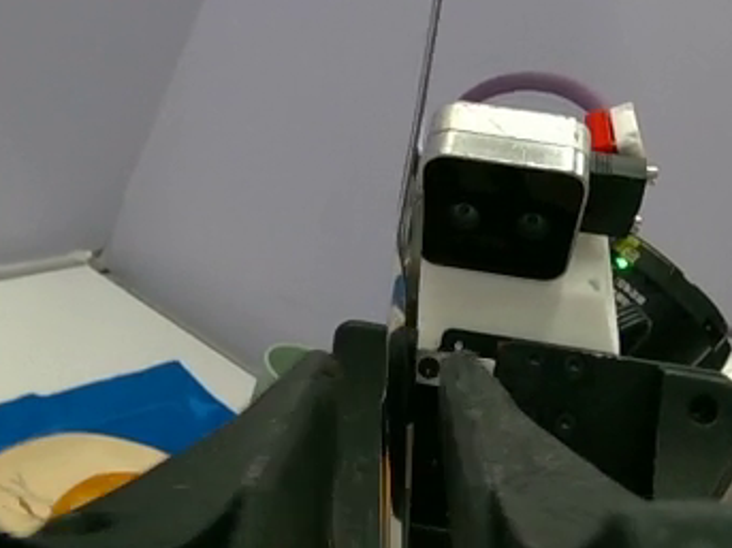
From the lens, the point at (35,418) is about 69.8 cm away.
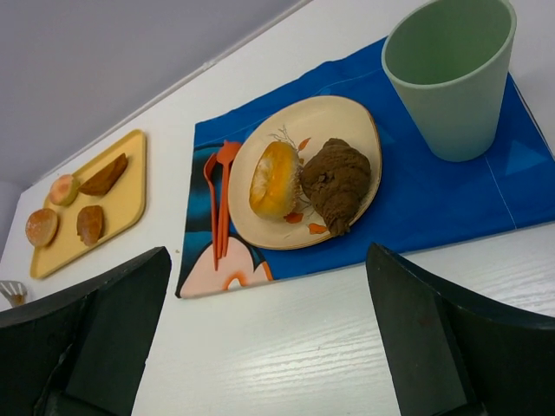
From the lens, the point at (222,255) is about 43.0 cm away.
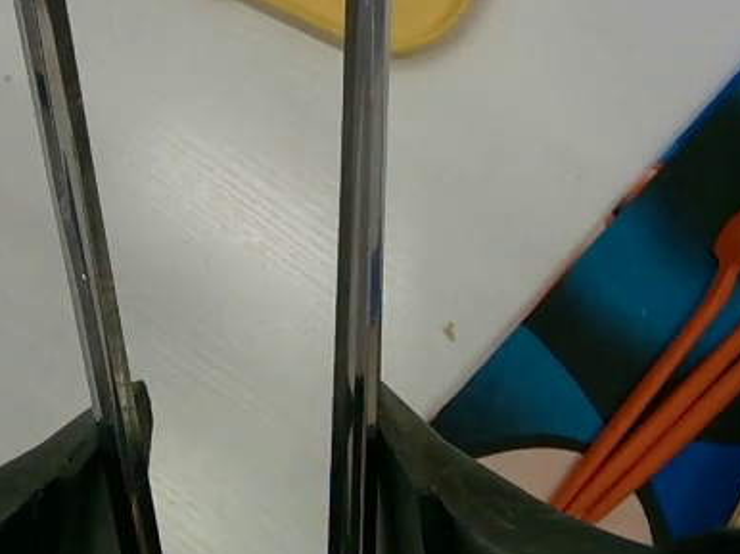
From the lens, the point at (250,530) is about 31.2 cm away.
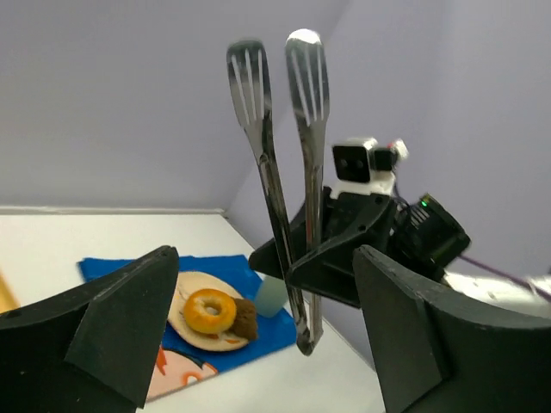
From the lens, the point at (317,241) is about 27.6 cm away.
